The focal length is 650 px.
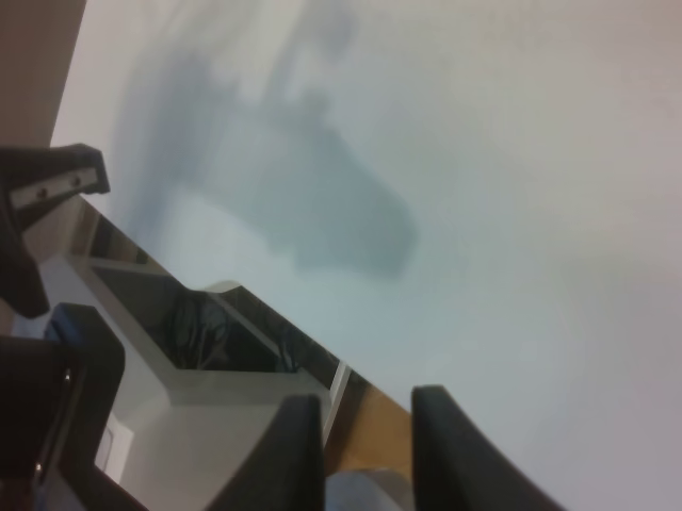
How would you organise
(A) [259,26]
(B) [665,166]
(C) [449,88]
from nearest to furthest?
1. (B) [665,166]
2. (C) [449,88]
3. (A) [259,26]

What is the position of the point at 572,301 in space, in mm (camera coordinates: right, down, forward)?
(77, 15, 219)

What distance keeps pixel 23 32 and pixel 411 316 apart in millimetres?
1229

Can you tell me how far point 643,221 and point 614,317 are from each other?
0.03m

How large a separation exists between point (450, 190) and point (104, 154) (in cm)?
35.5

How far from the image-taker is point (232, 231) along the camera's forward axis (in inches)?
14.99

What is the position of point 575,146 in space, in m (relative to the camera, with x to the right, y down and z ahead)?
(0.079, -0.038, 0.224)

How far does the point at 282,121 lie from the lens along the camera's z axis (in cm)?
35.8

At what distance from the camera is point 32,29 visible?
4.046 ft

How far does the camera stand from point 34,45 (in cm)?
124.7

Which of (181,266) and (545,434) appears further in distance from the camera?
(181,266)

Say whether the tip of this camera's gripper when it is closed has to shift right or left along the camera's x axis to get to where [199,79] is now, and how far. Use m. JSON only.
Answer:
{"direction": "left", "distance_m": 0.097}

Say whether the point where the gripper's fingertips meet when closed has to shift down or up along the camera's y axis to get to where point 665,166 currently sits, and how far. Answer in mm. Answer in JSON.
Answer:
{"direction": "up", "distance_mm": 57}

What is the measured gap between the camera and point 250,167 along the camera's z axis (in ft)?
1.23

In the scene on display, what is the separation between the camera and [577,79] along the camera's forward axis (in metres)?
0.23

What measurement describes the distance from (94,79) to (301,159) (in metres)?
0.30

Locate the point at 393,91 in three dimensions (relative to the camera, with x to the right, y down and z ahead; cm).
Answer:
(2.3, -7.5, 29.5)

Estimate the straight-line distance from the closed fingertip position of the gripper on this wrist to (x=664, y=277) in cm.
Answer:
12.5

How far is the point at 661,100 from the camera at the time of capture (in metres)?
0.20

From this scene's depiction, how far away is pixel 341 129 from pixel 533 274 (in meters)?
0.13

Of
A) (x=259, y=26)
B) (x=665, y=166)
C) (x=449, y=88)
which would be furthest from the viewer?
(x=259, y=26)

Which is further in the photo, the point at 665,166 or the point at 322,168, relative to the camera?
the point at 322,168

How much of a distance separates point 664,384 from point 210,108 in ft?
1.03

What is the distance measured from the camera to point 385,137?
0.29 m

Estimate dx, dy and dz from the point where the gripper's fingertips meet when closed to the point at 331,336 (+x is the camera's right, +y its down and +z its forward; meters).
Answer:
(-0.008, 0.008, 0.184)

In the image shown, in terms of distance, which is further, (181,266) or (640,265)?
(181,266)

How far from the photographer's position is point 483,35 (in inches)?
10.28
